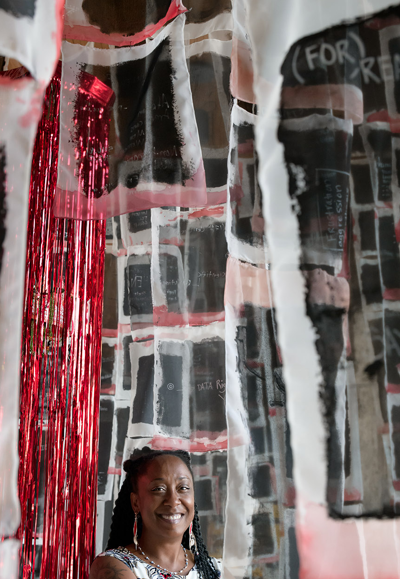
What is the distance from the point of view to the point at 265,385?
73 centimetres

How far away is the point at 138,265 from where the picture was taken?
115cm

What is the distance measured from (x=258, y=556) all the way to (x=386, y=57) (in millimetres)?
565

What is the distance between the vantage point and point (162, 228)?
111 cm

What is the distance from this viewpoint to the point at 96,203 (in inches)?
37.0

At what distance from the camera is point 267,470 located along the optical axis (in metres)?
0.69

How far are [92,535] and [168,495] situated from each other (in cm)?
23

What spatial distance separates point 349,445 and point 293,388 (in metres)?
0.08

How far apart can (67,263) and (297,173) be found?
54 cm

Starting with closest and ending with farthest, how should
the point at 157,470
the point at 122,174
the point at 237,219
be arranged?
the point at 237,219, the point at 122,174, the point at 157,470

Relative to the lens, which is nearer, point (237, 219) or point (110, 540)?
point (237, 219)

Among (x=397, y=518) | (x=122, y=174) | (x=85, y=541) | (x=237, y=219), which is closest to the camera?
(x=397, y=518)

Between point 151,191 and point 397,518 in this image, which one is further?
point 151,191

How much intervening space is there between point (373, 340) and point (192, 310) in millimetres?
424

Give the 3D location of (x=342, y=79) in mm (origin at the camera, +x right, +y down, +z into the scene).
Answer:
(161, -236, 714)

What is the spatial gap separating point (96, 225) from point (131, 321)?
19cm

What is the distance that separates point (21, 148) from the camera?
2.49ft

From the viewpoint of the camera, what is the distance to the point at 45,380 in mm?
1196

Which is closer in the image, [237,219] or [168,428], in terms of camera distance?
[237,219]

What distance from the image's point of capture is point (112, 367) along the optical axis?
2.53m

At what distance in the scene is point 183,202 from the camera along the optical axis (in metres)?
0.92

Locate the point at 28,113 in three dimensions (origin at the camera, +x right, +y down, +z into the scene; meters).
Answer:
(-0.20, -0.21, 0.76)

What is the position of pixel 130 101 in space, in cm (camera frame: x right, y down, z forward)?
(-10, -27, 94)
